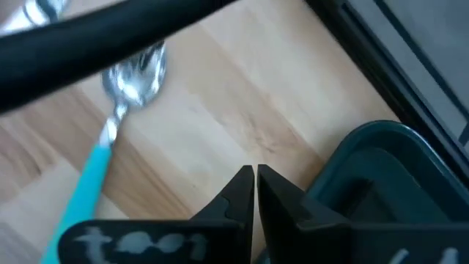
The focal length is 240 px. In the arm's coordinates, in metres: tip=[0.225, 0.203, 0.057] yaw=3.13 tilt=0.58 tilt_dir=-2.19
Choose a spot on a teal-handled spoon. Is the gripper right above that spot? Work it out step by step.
Teal-handled spoon: at (117, 110)
Spot straight below the gripper: (217, 171)
Gap right in the image ≈ -0.069 m
Gap up in the image ≈ 0.041 m
Image right, in the arm's axes = (cos(yaw), sin(yaw)) = (cos(3.13), sin(3.13)) = (-1.000, 0.012)
Image up, in the arm's axes = (-sin(yaw), cos(yaw)) = (-0.012, -1.000)
Move = gap right × image right + gap up × image up = -0.069 × (-1.000, 0.012) + 0.041 × (-0.012, -1.000) = (0.069, -0.042) m
Goal = tip + move = (0.225, 0.203) + (0.069, -0.042) = (0.294, 0.161) m
Length of the move = √(0.069² + (-0.042)²) = 0.081 m
Lined up (within 0.02 m)? 0.081 ≥ 0.02, so no
